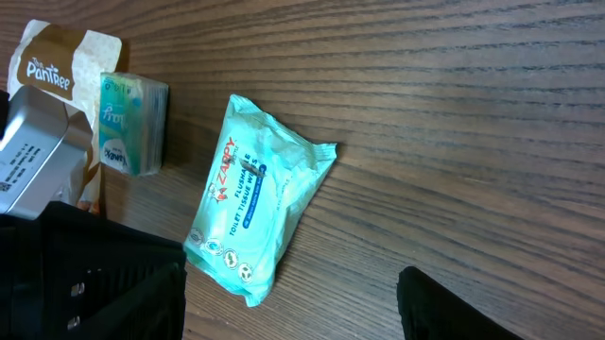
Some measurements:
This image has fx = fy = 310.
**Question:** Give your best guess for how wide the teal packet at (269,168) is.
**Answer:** 2.6 inches

